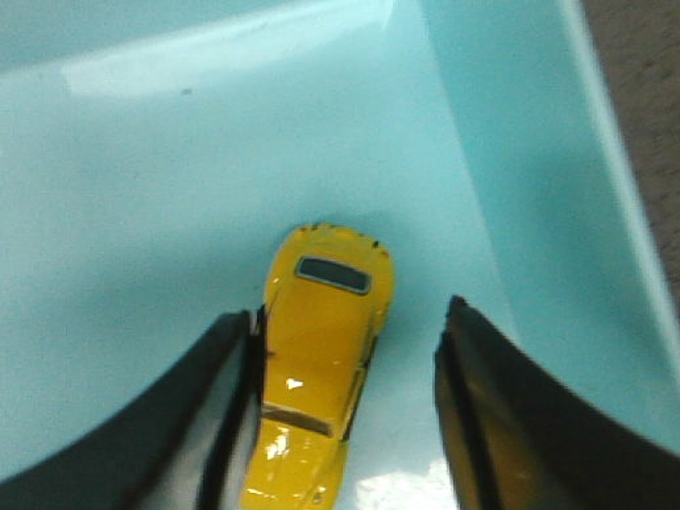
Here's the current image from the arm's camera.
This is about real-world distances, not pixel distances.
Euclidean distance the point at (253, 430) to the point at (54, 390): 16.1 centimeters
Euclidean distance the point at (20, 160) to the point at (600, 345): 22.1 centimeters
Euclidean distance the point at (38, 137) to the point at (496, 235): 18.4 centimeters
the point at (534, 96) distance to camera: 19.7 centimeters
